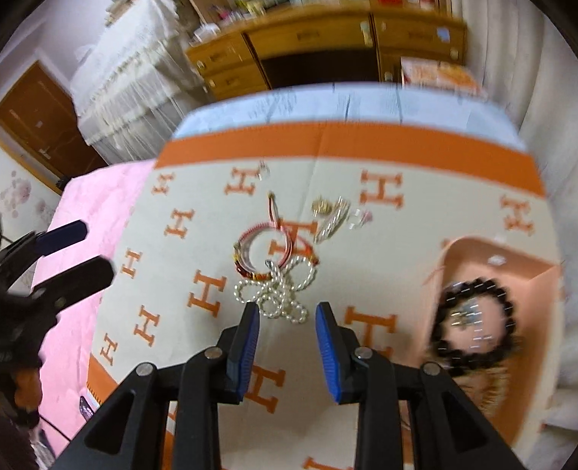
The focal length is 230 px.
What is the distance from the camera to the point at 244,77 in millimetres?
901

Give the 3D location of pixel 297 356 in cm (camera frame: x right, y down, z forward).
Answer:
(0.8, 10.7, 18.5)

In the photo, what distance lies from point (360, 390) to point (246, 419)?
0.584 ft

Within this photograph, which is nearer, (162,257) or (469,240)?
(469,240)

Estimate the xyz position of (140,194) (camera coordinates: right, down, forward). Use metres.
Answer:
(-0.283, -0.081, 0.376)

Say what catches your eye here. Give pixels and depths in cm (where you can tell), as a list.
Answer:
- black bead bracelet [476,321]
- gold charm [322,207]: 24.0 cm
- pink stone [358,216]: 22.6 cm
- pink tray [472,260]: 16.2 cm
- pearl strand [277,290]
- red cord bracelet [271,249]

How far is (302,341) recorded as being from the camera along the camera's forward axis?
19.0 cm

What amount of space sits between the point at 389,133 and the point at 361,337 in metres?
0.246

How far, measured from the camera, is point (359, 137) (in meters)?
0.273

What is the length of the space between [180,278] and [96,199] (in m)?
0.887

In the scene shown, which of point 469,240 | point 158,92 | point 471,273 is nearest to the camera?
point 469,240

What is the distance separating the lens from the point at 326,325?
9.9 cm

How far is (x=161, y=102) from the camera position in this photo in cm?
99.4

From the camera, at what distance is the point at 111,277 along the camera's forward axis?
10.0 centimetres

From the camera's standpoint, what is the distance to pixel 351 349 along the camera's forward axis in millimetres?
80

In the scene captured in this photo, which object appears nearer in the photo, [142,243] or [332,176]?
[332,176]

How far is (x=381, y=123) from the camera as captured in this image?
27.5 centimetres

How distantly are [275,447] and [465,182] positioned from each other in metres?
0.340
